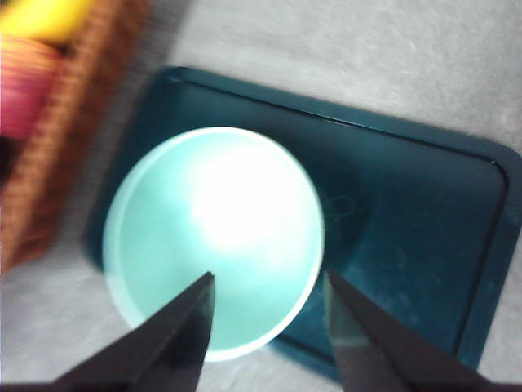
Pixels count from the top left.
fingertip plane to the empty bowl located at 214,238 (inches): 4.7
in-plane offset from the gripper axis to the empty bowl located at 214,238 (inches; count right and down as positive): -1.4, 1.8
